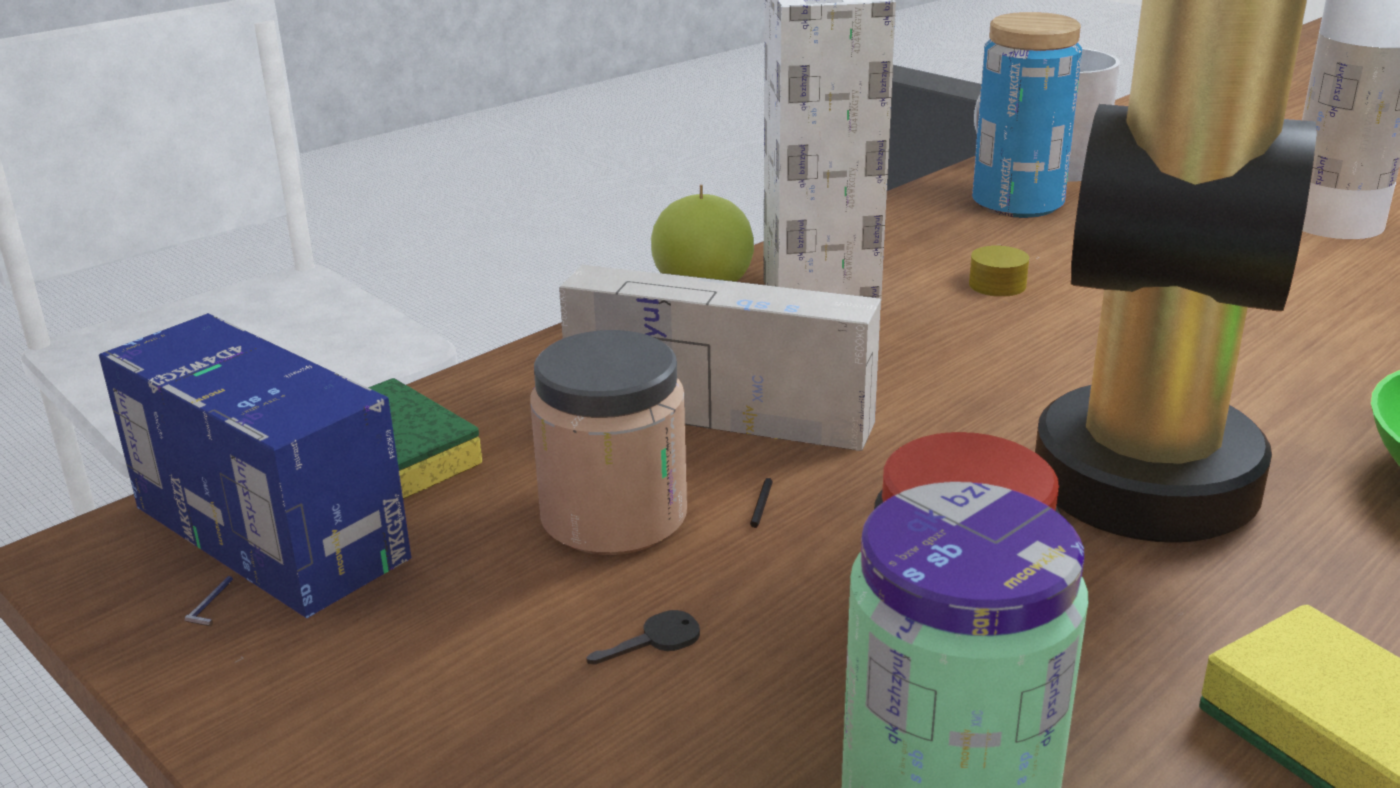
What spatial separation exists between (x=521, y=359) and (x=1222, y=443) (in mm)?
440

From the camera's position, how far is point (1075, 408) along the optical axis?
76.2 centimetres

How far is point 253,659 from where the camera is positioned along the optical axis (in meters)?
0.636

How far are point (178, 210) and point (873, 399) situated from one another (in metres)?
1.349

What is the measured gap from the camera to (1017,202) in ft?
3.633

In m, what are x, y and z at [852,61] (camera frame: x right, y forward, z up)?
(0.098, 0.875, 0.214)

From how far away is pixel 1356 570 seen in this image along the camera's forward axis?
2.238 feet

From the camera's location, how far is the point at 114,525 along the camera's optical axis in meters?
0.739

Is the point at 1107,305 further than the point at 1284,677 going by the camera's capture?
Yes

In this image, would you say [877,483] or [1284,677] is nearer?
[1284,677]

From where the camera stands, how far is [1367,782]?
1.731 feet

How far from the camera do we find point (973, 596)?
17.52 inches

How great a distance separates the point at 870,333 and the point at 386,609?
11.92 inches

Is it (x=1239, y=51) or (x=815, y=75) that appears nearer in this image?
(x=1239, y=51)

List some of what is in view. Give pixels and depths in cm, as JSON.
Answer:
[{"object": "box", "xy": [260, 459], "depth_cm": 62.9}, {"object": "jar", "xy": [609, 441], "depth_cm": 66.7}]

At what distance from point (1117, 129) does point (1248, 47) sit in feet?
0.245

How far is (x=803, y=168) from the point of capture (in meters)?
0.905

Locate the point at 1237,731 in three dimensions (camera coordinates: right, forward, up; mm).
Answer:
(229, 578, -144)
